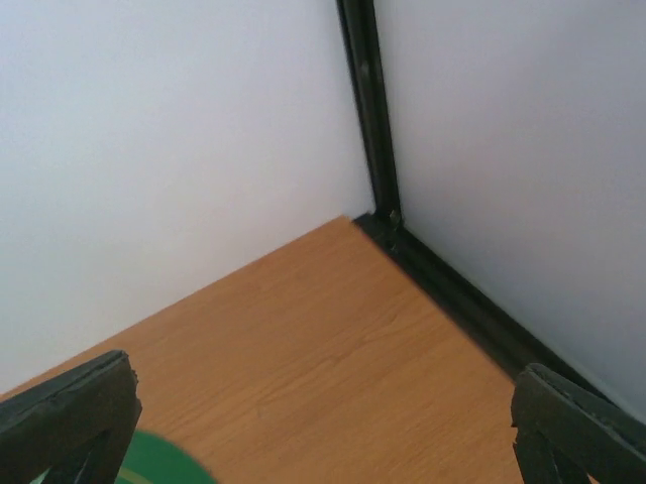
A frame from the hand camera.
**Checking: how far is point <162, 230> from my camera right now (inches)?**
17.7

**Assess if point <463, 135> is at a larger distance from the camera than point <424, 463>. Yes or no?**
Yes.

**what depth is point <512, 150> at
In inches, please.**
12.5

